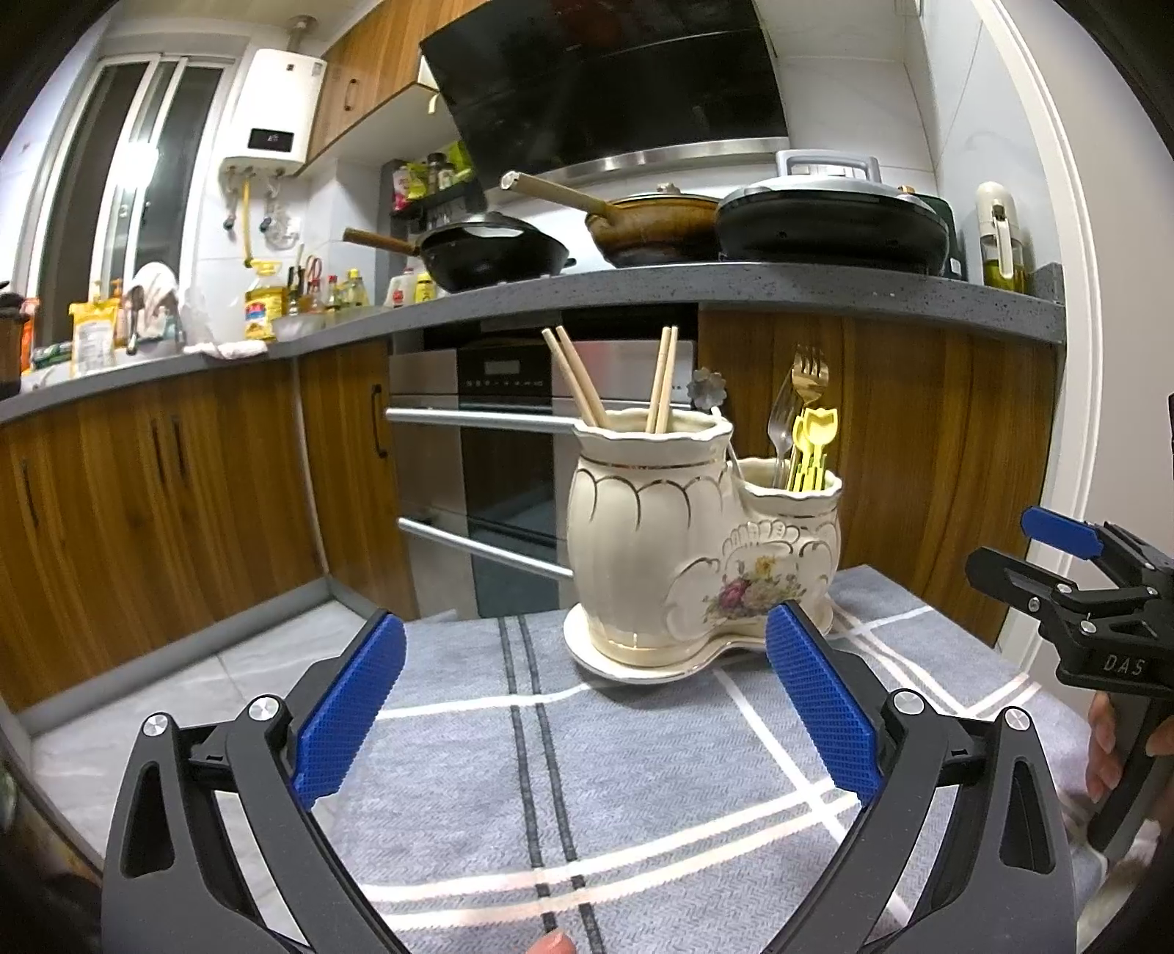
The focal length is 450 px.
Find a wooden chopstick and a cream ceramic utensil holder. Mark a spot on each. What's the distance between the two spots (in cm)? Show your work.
Wooden chopstick: at (569, 346), depth: about 23.9 cm
Cream ceramic utensil holder: at (682, 555), depth: about 21.0 cm
Difference across the image: about 12.2 cm
Depth difference = 23.9 - 21.0 = 2.9 cm
Total distance = sqrt(difference across the image^2 + depth difference^2) = sqrt(12.2^2 + 2.9^2) = 12.5 cm
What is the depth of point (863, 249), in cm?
34.2
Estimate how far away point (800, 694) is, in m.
0.08
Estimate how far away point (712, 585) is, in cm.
22.1
